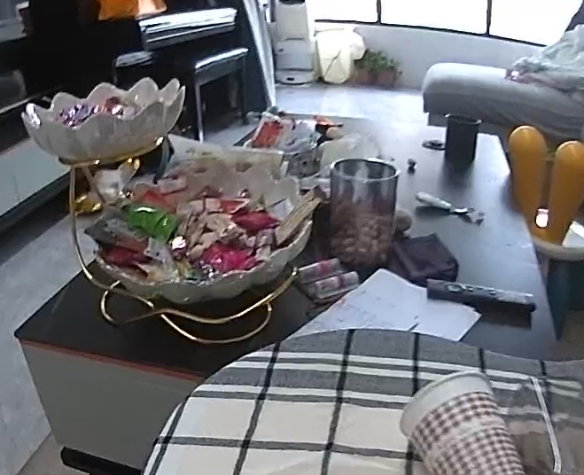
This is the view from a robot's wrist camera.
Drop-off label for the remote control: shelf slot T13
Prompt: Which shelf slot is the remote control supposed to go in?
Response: T13

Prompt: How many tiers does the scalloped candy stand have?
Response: Two tiers

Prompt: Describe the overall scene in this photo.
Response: A living room has a long dark coffee table holding a stand of wrapped sweets, a glass container, papers and a remote control. A plaid cloth and a checkered cup are in the foreground. A piano, a couch and bright windows are in the background.

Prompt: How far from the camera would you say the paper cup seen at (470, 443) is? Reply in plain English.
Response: Seen from the camera, the paper cup seen at (470, 443) lies at a depth of 310 millimetres.

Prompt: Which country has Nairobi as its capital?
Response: Kenya

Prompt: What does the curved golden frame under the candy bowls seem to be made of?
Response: Gold-colored metal

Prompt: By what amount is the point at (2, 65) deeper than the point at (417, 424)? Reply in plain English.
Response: From the camera, the point at (2, 65) is more distant than the point at (417, 424) by 1601 millimetres.

